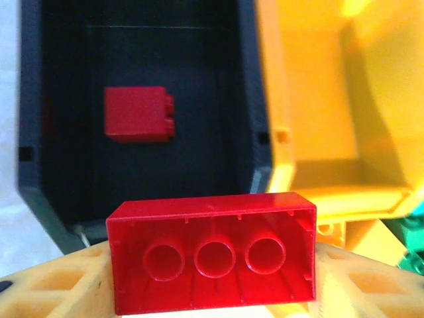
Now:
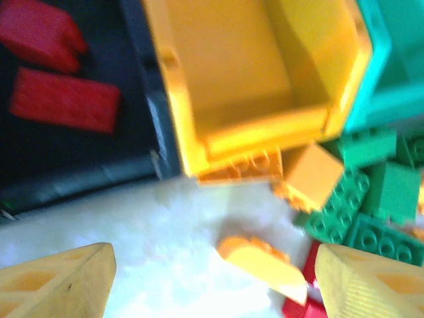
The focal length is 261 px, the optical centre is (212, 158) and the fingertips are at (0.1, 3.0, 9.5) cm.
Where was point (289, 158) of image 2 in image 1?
[352, 229]
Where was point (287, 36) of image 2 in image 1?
[366, 110]
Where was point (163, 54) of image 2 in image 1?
[277, 129]
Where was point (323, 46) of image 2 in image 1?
[408, 132]
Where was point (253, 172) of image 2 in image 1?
[318, 236]
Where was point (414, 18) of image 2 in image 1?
out of view
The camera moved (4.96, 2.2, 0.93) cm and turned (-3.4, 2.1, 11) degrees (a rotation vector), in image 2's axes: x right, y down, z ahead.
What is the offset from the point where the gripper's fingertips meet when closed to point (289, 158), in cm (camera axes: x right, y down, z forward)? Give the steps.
Match in image 1: (352, 229)
Lens distortion: small
Corrected for the turn = (352, 229) rotated by (3.4, -2.1, -11) degrees = (348, 185)
Parallax in x = 348 - 289 = 59 px
Pixels from centre = 348 - 212 = 136 px
Depth = (focal length * move right - pixels from centre * move ahead) / parallax = (261 * 4.96 - 136 * 0.93) / 59 = (1294.56 - 126.48) / 59 = 1168.08 / 59 = 19.8 cm
Right of the camera = (x - centre x) * depth / focal length = (289 - 212) * 19.8 / 261 = 5.8 cm
Down from the camera = (y - centre y) * depth / focal length = (158 - 158) * 19.8 / 261 = 0.0 cm
From the fingertips = (right, down, depth) - fingertips = (5.8, 0.0, 19.8) - (0.1, 3.0, 9.5) = (5.7, -3.0, 10.3) cm
Between the fingers? no
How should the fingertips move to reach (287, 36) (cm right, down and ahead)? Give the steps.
Match in image 1: (366, 110)
Lens distortion: small
Corrected for the turn = (366, 110) rotated by (3.4, -2.1, -11) degrees = (342, 67)
Parallax in x = 342 - 287 = 55 px
Pixels from centre = 342 - 212 = 130 px
Depth = (focal length * move right - pixels from centre * move ahead) / parallax = (261 * 4.96 - 130 * 0.93) / 55 = (1294.56 - 120.9) / 55 = 1173.66 / 55 = 21.3 cm
Right of the camera ~ 6.2 cm
Down from the camera ~ -10.1 cm
From the fingertips = (right, down, depth) - fingertips = (6.2, -10.1, 21.3) - (0.1, 3.0, 9.5) = (6.1, -13.1, 11.8) cm
Between the fingers? no
